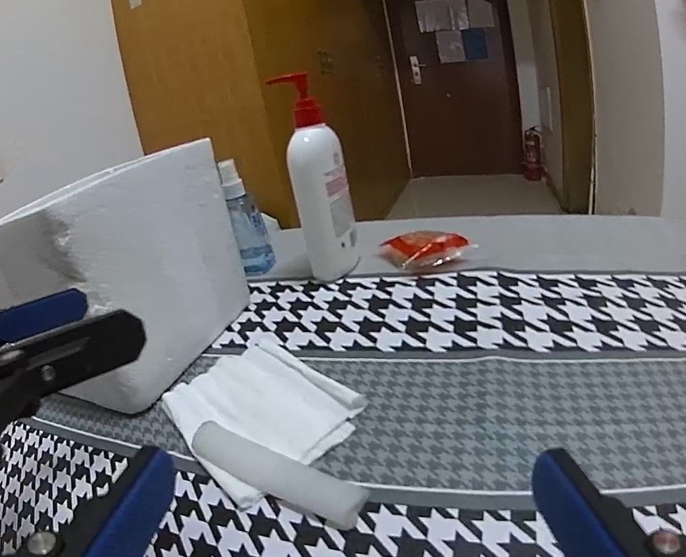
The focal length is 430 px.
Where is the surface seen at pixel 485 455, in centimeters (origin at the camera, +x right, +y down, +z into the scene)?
(7.2, 8.8, 19.6)

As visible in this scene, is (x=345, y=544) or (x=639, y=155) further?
(x=639, y=155)

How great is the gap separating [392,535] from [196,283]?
241mm

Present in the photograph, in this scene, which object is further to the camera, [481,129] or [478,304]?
[481,129]

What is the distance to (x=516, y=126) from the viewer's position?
339.7 cm

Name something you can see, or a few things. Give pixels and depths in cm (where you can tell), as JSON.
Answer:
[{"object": "red snack packet", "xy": [425, 247], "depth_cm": 38.5}, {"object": "folded white cloth", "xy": [267, 404], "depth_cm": 25.3}, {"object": "small blue-label bottle", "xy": [246, 231]}, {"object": "white foam box", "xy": [112, 277], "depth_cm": 25.3}, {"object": "white foam cylinder", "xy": [281, 477], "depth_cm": 19.4}]

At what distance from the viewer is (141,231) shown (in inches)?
10.83

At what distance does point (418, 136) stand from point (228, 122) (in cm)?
260.1

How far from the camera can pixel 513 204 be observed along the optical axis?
284.6cm

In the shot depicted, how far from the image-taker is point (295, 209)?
5.217ft

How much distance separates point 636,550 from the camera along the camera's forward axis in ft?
0.179

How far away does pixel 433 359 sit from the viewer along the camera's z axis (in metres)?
0.277

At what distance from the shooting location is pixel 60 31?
1106 millimetres

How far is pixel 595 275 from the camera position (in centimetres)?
33.7

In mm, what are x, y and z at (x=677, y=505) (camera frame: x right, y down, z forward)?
(157, 100, 133)

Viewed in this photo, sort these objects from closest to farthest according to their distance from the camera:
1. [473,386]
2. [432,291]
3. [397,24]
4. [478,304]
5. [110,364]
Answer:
[110,364], [473,386], [478,304], [432,291], [397,24]

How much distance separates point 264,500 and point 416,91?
3.826m

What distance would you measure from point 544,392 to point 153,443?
248mm
